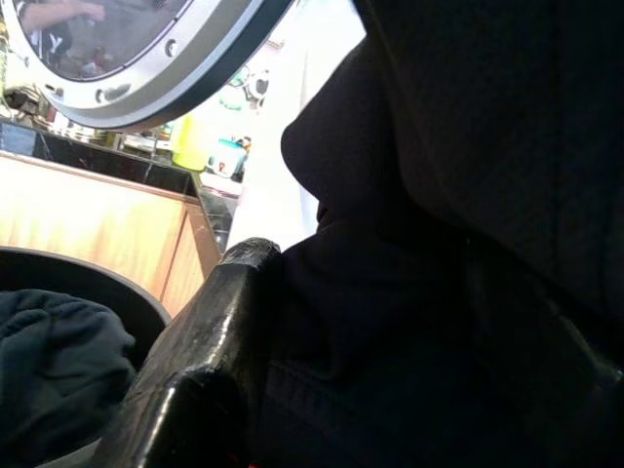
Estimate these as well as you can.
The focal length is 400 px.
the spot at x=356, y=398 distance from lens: 3.5 in.
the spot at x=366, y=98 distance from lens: 2.9 in.
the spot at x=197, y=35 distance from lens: 9.9 in.
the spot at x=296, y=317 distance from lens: 3.8 in.
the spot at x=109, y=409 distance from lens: 12.2 in.
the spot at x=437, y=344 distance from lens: 3.6 in.
